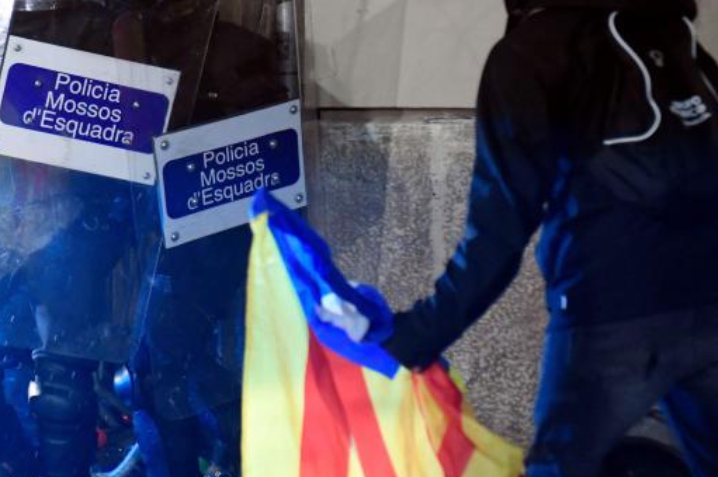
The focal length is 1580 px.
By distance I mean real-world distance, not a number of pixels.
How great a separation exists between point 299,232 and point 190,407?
161 centimetres

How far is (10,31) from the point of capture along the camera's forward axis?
4.49 meters

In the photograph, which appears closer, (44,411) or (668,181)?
(668,181)

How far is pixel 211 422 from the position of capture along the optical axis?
5464mm

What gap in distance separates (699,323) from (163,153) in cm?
184

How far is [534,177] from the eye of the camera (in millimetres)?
3288

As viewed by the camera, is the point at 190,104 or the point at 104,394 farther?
the point at 104,394

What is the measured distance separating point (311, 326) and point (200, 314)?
61.4 inches

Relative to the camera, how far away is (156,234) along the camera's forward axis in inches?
186

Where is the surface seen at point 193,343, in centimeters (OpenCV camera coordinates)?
(-54, 34, 510)

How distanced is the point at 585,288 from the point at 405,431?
0.54m

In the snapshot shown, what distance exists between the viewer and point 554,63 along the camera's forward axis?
330 centimetres

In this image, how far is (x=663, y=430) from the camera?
5140 mm

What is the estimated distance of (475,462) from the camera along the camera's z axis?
359 centimetres

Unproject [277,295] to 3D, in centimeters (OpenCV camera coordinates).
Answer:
(-19, 13, 366)

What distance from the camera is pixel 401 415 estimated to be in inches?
140

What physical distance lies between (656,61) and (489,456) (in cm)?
97

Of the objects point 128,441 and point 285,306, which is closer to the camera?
point 285,306

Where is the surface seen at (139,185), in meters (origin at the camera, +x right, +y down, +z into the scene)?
(-0.65, -0.16, 4.64)

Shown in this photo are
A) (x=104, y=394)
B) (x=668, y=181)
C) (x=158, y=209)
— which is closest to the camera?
(x=668, y=181)

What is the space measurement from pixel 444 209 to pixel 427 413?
5.48 ft

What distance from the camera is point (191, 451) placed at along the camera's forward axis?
5294mm

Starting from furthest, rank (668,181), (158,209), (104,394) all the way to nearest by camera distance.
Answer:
(104,394), (158,209), (668,181)
